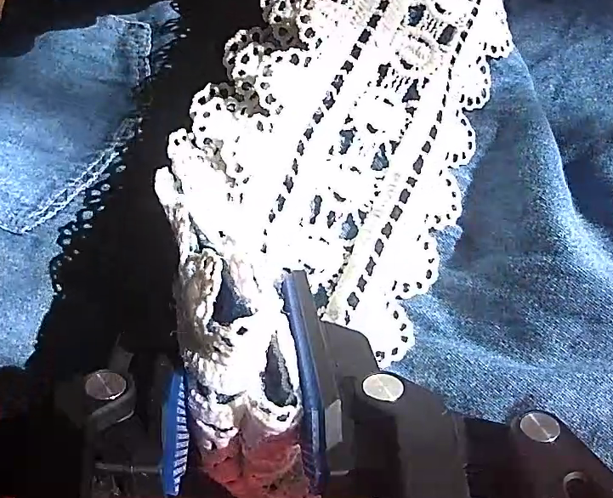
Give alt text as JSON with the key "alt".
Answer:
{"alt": "Robot gripper pinching white lace over blue denim"}
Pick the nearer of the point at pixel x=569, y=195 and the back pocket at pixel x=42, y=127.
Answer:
the point at pixel x=569, y=195
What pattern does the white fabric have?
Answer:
It has an openwork lace pattern with rows of small holes and scalloped, looped edges.
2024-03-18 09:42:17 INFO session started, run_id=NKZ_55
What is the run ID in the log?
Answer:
The run ID is NKZ_55.
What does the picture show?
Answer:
A black gripper with blue pads holds a white lacy fabric above blue denim in bright light.
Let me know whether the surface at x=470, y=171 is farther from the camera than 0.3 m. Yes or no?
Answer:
no
